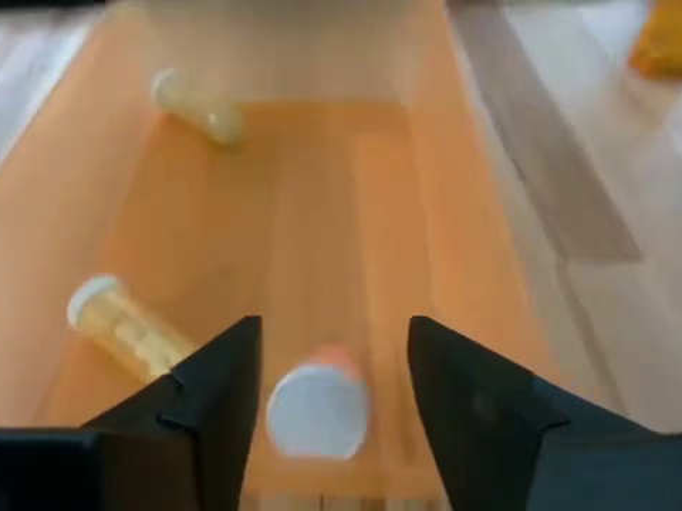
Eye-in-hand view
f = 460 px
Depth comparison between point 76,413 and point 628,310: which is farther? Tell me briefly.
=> I'd go with point 628,310.
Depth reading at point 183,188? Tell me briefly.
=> Maybe 10.4 inches.
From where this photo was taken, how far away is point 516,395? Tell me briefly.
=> Estimated at 2.7 inches.
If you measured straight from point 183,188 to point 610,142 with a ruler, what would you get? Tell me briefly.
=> Looks like 10.1 inches.
